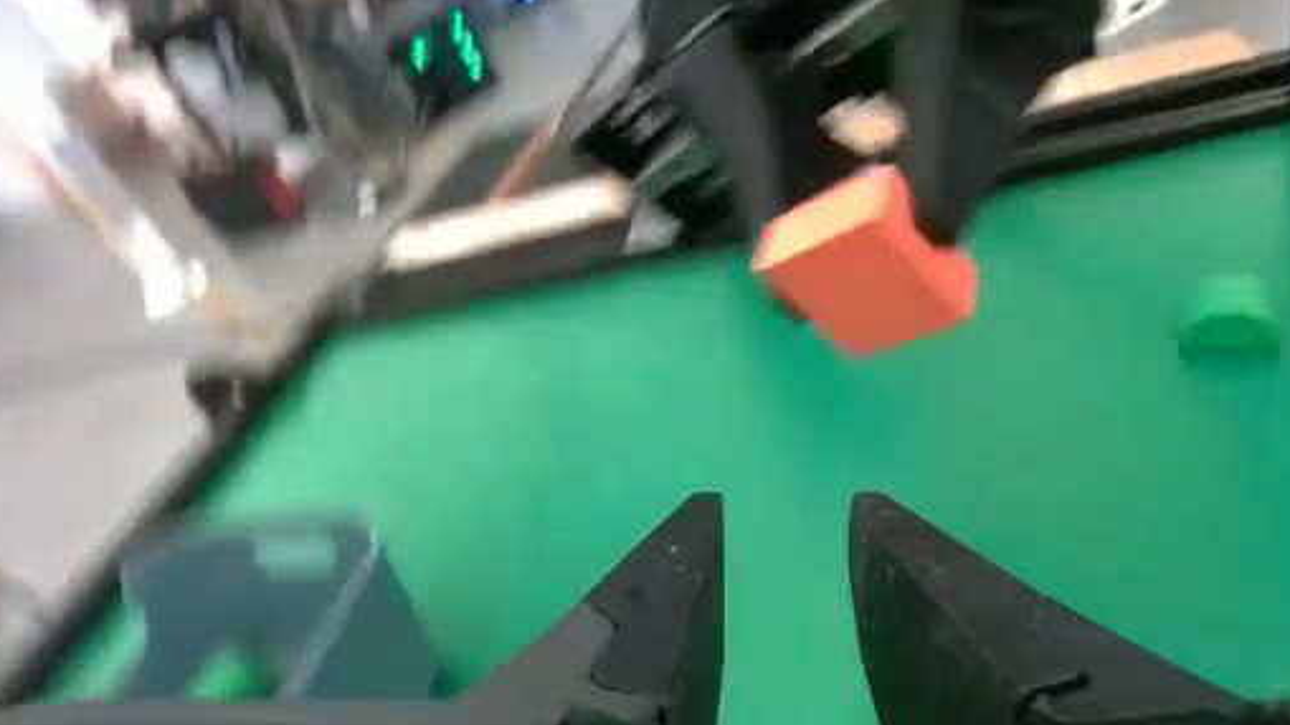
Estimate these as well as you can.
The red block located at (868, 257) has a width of 1 inch.
